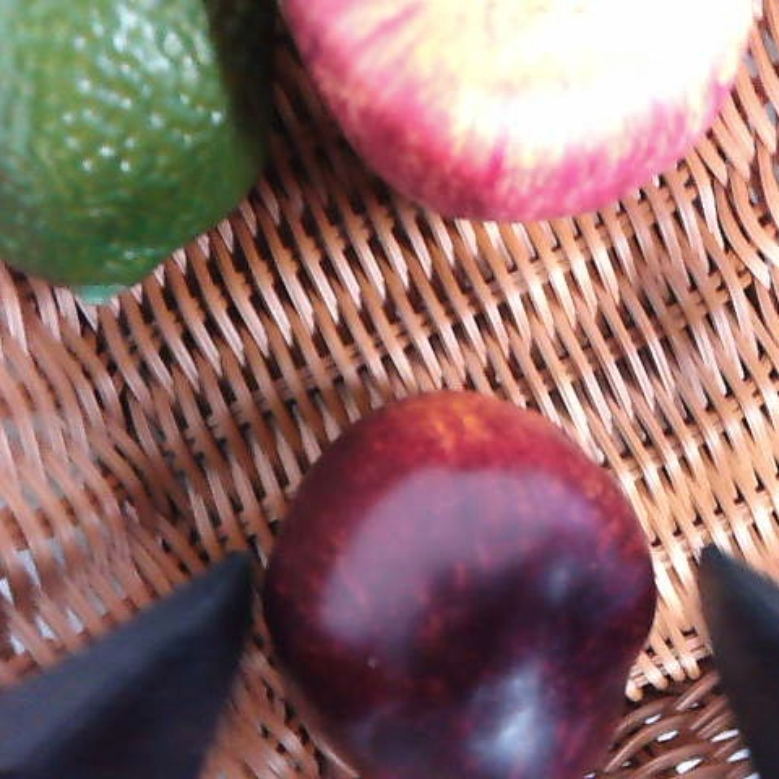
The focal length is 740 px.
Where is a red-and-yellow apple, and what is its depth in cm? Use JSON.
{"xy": [515, 90], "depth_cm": 9.1}
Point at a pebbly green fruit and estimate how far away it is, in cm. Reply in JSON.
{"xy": [83, 130], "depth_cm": 10.2}
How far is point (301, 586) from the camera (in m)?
0.11
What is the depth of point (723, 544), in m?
0.16
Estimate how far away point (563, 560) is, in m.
0.10
